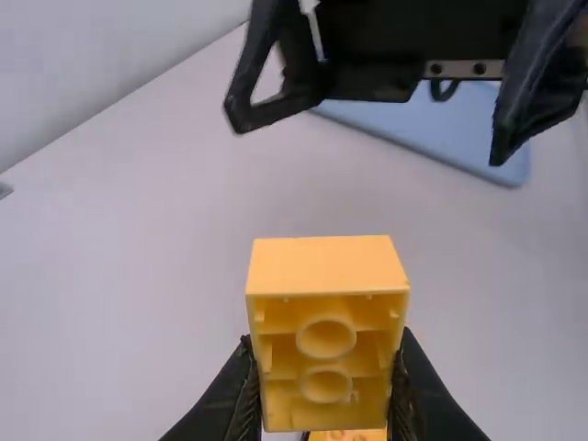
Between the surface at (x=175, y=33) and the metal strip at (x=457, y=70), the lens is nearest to the metal strip at (x=457, y=70).
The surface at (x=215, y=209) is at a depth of 39 centimetres.
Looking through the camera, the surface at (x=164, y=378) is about 27 centimetres away.
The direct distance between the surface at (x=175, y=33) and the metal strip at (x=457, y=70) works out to 55 centimetres.
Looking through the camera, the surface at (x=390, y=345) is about 7 centimetres away.
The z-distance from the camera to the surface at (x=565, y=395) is 31 centimetres.
